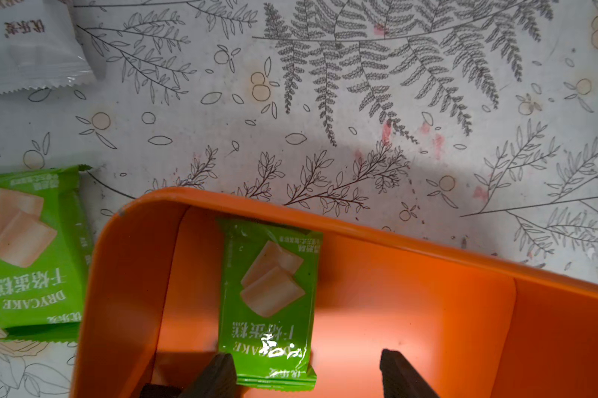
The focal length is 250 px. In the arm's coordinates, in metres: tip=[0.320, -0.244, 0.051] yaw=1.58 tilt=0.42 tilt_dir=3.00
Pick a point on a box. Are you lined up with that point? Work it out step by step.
Box: pixel (426, 304)
Going straight down, the gripper lands at: (298, 336)
Error right in the picture ≈ 0.070 m
Error up in the picture ≈ 0.004 m
Picture right, in the arm's axes = (cos(yaw), sin(yaw)) = (cos(1.58), sin(1.58)) = (-0.009, 1.000)
Picture up, in the arm's axes = (-sin(yaw), cos(yaw)) = (-1.000, -0.009)
Move = error right × picture right + error up × picture up = 0.070 × (-0.009, 1.000) + 0.004 × (-1.000, -0.009) = (-0.005, 0.070) m
Target = tip + move = (0.320, -0.244) + (-0.005, 0.070) = (0.315, -0.174) m
Length of the move = √((-0.005)² + 0.070²) = 0.070 m
Lined up (within 0.02 m)? 0.070 ≥ 0.02, so no
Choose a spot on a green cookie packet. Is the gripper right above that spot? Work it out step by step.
Green cookie packet: pixel (269, 300)
Going straight down, the gripper lands at: (298, 336)
Error right in the picture ≈ -0.013 m
Error up in the picture ≈ 0.016 m
Picture right, in the arm's axes = (cos(yaw), sin(yaw)) = (cos(1.58), sin(1.58)) = (-0.009, 1.000)
Picture up, in the arm's axes = (-sin(yaw), cos(yaw)) = (-1.000, -0.009)
Move = error right × picture right + error up × picture up = -0.013 × (-0.009, 1.000) + 0.016 × (-1.000, -0.009) = (-0.016, -0.013) m
Target = tip + move = (0.320, -0.244) + (-0.016, -0.013) = (0.304, -0.257) m
Length of the move = √((-0.016)² + (-0.013)²) = 0.021 m
Lined up (within 0.02 m)? 0.021 ≥ 0.02, so no
